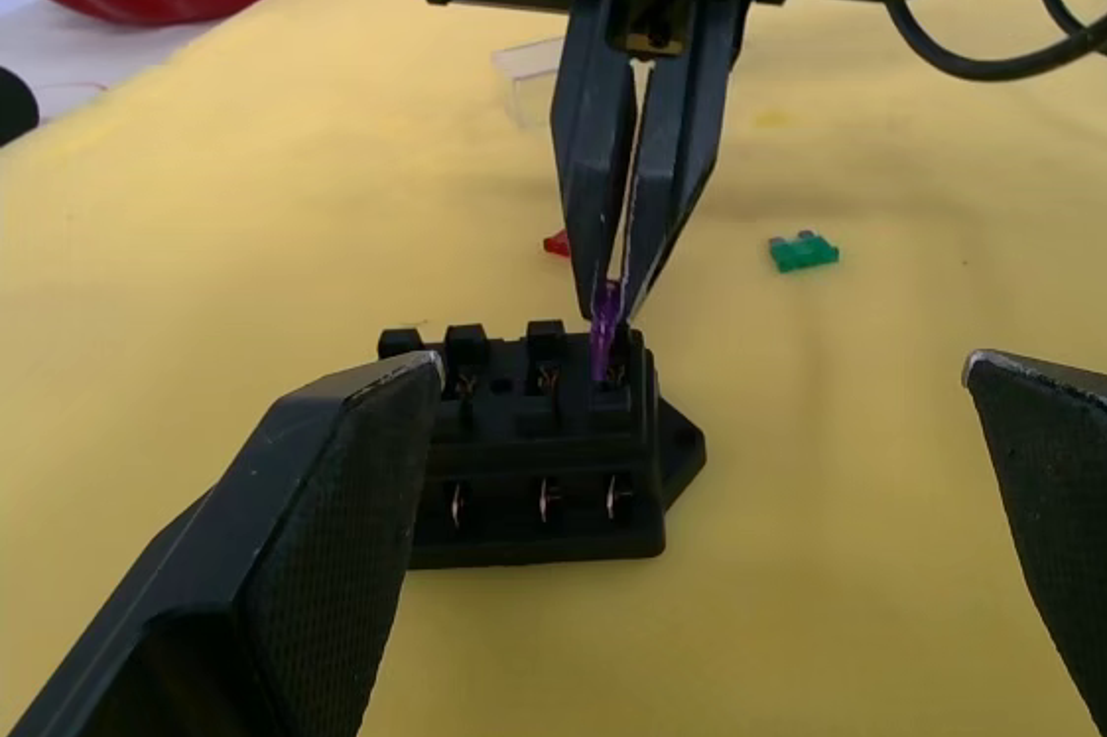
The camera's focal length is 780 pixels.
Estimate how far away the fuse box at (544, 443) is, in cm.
16.2
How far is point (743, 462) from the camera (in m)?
0.17
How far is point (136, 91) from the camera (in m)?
0.41
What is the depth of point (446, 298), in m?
0.24
